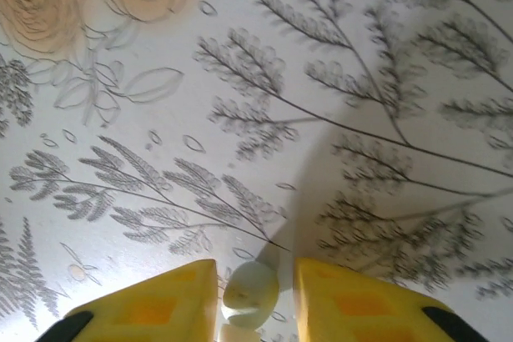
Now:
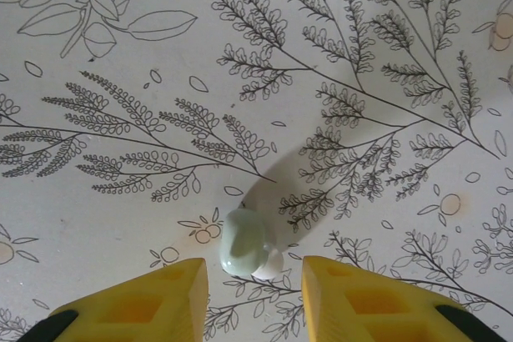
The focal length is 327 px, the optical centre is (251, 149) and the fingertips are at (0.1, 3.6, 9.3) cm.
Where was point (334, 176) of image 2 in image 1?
[369, 253]
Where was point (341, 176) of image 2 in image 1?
[379, 254]
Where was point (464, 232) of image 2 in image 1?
out of view
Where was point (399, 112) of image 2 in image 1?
[480, 173]
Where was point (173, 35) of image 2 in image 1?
[162, 94]
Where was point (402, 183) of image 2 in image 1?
[488, 276]
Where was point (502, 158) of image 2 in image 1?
out of view
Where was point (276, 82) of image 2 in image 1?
[277, 138]
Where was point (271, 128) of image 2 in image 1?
[277, 190]
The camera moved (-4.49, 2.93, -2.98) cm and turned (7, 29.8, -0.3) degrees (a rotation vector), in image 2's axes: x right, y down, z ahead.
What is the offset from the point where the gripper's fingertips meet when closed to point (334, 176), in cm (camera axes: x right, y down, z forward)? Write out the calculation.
Same point in image 1: (369, 253)
Lens distortion: small
Corrected for the turn = (369, 253) rotated by (-7, -29.8, 0.3) degrees = (194, 294)
Shift in x = 194 - 334 = -140 px
Pixels from centre = 194 - 251 = -57 px
Depth = (focal length * move right - pixels from centre * move ahead) / shift = (327 * (-4.49) - (-57) * (-2.98)) / (-140) = (-1468.23 - 169.86) / (-140) = -1638.09 / (-140) = 11.7 cm
Right of the camera = (x - centre x) * depth / focal length = (334 - 251) * 11.7 / 327 = 3.0 cm
Down from the camera = (y - centre y) * depth / focal length = (176 - 149) * 11.7 / 327 = 1.0 cm
Offset = (right, down, depth) - fingertips = (3.0, 1.0, 11.7) - (0.1, 3.6, 9.3) = (2.9, -2.6, 2.4) cm
Would closing now pinch that exact spot? no
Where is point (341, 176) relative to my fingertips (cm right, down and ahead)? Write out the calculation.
Same point in image 1: (379, 254)
Lens distortion: small
Corrected for the turn = (379, 254) rotated by (-7, -29.8, 0.3) degrees = (203, 293)
Shift in x = 203 - 341 = -138 px
Pixels from centre = 203 - 251 = -48 px
Depth = (focal length * move right - pixels from centre * move ahead) / shift = (327 * (-4.49) - (-48) * (-2.98)) / (-138) = (-1468.23 - 143.04) / (-138) = -1611.27 / (-138) = 11.7 cm
Right of the camera = (x - centre x) * depth / focal length = (341 - 251) * 11.7 / 327 = 3.2 cm
Down from the camera = (y - centre y) * depth / focal length = (176 - 149) * 11.7 / 327 = 1.0 cm
Offset = (right, down, depth) - fingertips = (3.2, 1.0, 11.7) - (0.1, 3.6, 9.3) = (3.1, -2.6, 2.4) cm
Would closing now pinch that exact spot? no
